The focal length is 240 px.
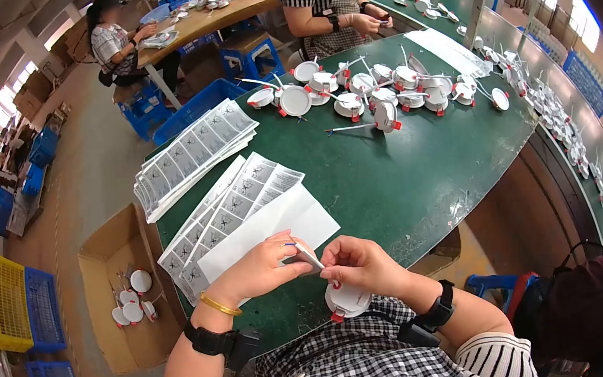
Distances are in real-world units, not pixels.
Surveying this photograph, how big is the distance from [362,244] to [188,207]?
363mm

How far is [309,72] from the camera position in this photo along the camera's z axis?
1.944 feet

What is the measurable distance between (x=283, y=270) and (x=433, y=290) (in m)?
0.213

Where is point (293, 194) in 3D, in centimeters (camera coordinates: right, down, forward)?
(-1.5, 1.2, 45.5)

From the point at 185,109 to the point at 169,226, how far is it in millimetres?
1130

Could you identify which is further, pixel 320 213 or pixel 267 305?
pixel 320 213

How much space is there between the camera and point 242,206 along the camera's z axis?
46.0 cm

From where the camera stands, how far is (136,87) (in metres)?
1.356

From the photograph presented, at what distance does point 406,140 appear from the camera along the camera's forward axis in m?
0.497

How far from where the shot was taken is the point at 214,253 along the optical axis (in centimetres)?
40.9

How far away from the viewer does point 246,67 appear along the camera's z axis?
1.394m

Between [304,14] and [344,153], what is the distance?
0.616 meters

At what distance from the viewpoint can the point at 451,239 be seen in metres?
0.897

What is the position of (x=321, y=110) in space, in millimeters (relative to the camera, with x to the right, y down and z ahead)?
(51, -194, 562)

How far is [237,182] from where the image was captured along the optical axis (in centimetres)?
47.7

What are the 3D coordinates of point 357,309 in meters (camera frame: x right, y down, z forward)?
(0.084, 0.174, 0.304)

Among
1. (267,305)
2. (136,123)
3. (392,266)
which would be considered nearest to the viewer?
(392,266)

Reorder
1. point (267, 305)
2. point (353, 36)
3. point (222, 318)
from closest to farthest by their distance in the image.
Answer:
point (222, 318)
point (267, 305)
point (353, 36)

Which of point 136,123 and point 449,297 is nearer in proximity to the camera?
point 449,297

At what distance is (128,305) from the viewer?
52.0cm

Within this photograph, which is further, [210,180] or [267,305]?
[210,180]

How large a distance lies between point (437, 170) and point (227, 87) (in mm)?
1279

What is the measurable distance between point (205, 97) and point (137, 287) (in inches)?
45.75
